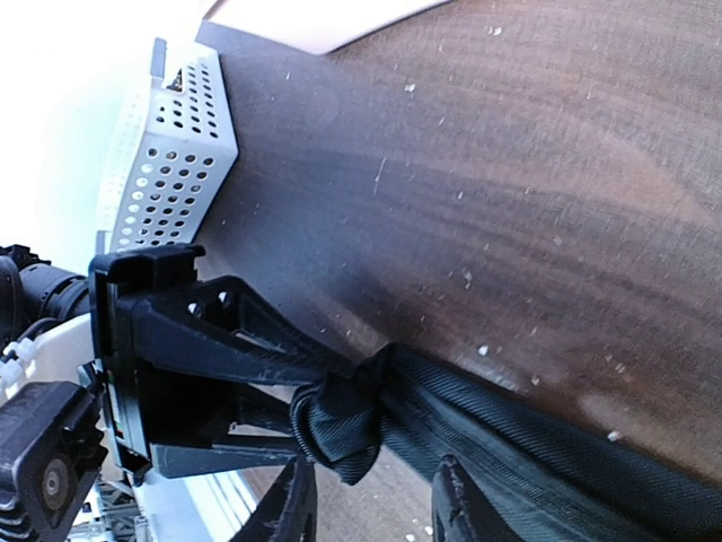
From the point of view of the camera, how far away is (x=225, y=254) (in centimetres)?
28.6

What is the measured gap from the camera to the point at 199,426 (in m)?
0.14

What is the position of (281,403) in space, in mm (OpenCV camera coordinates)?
(-39, 62, 167)

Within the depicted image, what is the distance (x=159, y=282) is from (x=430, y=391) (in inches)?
4.60

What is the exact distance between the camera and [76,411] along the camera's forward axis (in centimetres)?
8.4

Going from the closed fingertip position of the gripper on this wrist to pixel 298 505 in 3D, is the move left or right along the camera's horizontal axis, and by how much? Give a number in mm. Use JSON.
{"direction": "left", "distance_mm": 17}

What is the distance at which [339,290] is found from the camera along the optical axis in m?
0.19

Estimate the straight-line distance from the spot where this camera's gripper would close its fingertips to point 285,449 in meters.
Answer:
0.05

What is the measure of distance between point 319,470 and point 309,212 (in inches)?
5.59

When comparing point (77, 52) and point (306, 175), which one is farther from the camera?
point (77, 52)

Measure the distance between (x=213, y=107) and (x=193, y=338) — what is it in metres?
0.25

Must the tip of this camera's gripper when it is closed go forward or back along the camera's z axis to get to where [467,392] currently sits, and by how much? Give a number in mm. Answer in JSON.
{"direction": "forward", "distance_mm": 35}

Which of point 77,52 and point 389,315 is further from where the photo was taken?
point 77,52

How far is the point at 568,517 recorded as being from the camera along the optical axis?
0.09 metres

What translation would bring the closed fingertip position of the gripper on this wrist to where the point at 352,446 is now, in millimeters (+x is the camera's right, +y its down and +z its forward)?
(-7, 6, 30)

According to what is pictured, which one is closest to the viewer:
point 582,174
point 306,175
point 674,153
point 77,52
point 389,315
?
point 674,153

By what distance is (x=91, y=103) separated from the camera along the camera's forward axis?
0.46 metres

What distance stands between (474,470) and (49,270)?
0.765ft

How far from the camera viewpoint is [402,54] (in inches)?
6.47

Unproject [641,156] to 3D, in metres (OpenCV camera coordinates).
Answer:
(0.083, -0.034, 0.091)

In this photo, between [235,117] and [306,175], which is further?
[235,117]

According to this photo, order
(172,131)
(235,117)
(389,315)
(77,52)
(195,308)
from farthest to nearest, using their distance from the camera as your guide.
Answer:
(77,52) → (235,117) → (172,131) → (389,315) → (195,308)

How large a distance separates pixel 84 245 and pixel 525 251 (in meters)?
0.70

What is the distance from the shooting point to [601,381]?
0.319ft

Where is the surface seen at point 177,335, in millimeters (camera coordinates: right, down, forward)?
(-63, 22, 116)

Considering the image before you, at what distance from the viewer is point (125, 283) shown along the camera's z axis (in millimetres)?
125

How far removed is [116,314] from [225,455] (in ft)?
0.22
